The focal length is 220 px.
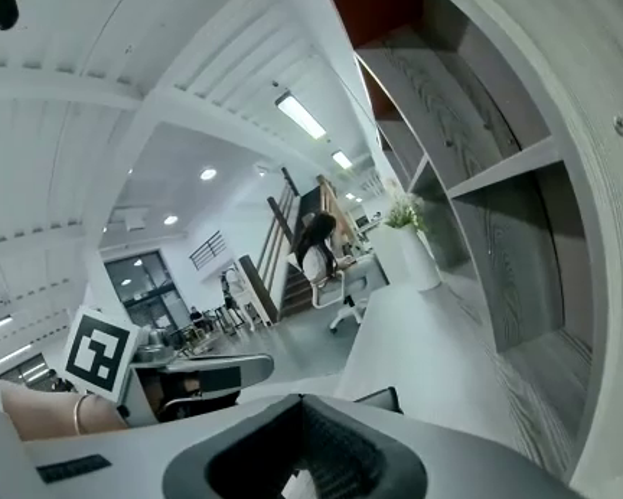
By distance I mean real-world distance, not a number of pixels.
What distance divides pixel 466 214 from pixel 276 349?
89.78 inches

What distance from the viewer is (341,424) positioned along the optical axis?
0.219ft

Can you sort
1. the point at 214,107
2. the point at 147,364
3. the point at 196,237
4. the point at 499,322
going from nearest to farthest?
the point at 147,364, the point at 499,322, the point at 214,107, the point at 196,237

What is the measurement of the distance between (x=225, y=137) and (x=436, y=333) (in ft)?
8.762

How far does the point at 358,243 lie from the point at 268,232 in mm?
1625

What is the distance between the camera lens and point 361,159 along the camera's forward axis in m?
4.470

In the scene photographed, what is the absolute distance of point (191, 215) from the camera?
414.3 cm

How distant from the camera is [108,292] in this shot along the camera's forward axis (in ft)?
7.478

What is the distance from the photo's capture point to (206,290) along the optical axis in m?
4.101

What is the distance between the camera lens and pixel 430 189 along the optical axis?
0.795 metres

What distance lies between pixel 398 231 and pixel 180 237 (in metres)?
4.619

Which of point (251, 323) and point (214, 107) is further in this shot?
point (251, 323)

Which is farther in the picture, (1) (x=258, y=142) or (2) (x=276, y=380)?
(1) (x=258, y=142)

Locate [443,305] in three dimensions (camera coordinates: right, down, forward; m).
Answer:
(0.370, 0.144, 0.544)

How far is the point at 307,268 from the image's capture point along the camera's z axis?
5.657ft

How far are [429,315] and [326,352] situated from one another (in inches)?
47.02

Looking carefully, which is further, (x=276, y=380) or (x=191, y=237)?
(x=191, y=237)

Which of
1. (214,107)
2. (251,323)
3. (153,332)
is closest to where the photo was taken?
(153,332)

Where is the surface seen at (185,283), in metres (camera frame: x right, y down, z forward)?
(-2.655, 0.646, 4.172)

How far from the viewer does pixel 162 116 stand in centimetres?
152.4

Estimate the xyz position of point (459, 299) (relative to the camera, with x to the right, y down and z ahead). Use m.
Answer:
(0.406, 0.123, 0.522)

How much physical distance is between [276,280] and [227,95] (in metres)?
2.737

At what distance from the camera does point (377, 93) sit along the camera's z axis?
450mm
